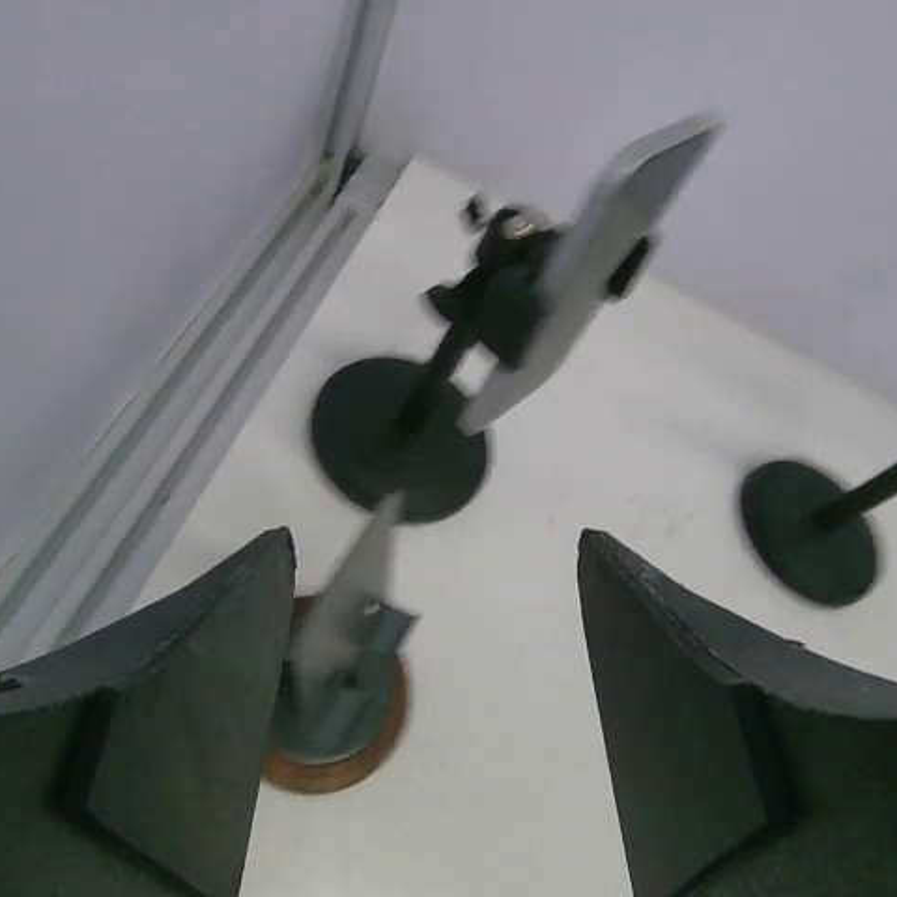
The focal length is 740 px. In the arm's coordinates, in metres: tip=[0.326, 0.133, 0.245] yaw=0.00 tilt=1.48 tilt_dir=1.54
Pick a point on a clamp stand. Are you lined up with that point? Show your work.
Clamp stand: pixel (806, 524)
Going straight down, the gripper lands at: (267, 768)
Error right in the image ≈ 0.342 m
Error up in the image ≈ 0.175 m
Image right, in the arm's axes = (cos(yaw), sin(yaw)) = (cos(0.00), sin(0.00)) = (1.000, 0.000)
Image up, in the arm's axes = (-sin(yaw), cos(yaw)) = (0.000, 1.000)
Move = error right × image right + error up × image up = 0.342 × (1.000, 0.000) + 0.175 × (0.000, 1.000) = (0.342, 0.175) m
New position = tip + move = (0.326, 0.133) + (0.342, 0.175) = (0.668, 0.308) m
Length of the move = √(0.342² + 0.175²) = 0.384 m
Lined up (within 0.02 m)? 0.384 ≥ 0.02, so no
